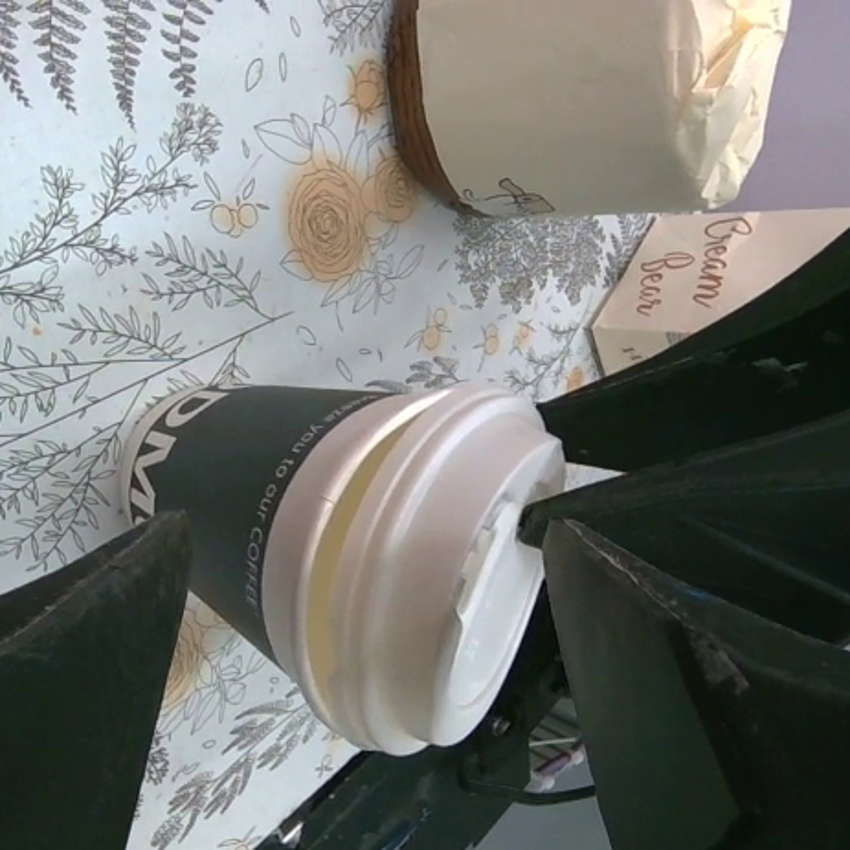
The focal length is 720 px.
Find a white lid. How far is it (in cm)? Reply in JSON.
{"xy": [436, 573], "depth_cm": 14.3}
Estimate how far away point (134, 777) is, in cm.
11.8
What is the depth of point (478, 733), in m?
0.408
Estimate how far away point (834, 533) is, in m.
0.161
